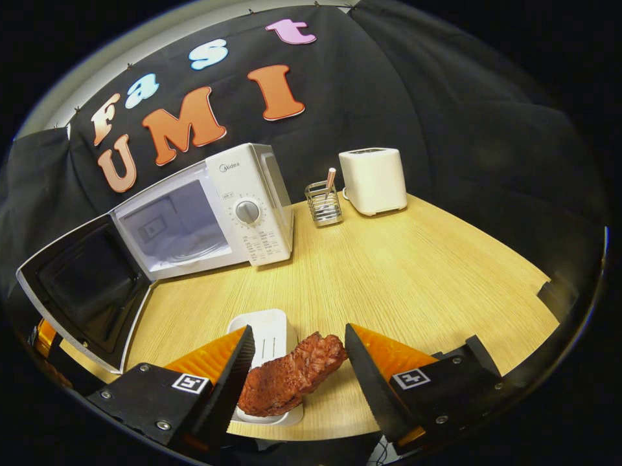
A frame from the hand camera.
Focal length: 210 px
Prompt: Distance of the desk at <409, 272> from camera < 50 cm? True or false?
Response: True.

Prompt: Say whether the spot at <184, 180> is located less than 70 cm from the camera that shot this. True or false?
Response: True.

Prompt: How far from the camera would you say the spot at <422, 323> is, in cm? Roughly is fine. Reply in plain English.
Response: Close to 19 cm.

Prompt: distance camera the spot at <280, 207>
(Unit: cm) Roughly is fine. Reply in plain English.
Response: The camera is 41 cm from the spot at <280, 207>.

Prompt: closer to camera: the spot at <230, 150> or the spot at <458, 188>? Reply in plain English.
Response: The spot at <230, 150>, it seems.

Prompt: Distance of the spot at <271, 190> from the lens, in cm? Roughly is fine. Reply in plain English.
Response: Estimated at 37 cm.

